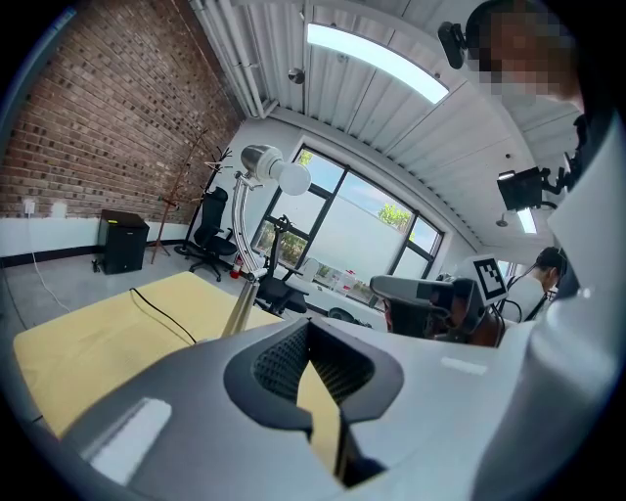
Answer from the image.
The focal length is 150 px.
Prompt: Depth reading at pixel column 215, row 332? A rough figure will do. Say it as you would aloud.
Response: thirty-four centimetres

Prompt: does pixel column 415, row 331 exceed 8 centimetres in distance from the camera
(Y/N)
Response: Y

Prompt: What's nearer the camera in this picture, pixel column 182, row 203 or pixel column 340, row 142?
Response: pixel column 182, row 203

Prompt: how far away is pixel column 368, row 263 from the camera in this shot
A rough figure will do. Say it as you would aloud.
Response: two hundred seventy-six centimetres

Prompt: For my depth test, please say which of pixel column 178, row 255 and pixel column 320, row 302 is the farther object.
Response: pixel column 320, row 302

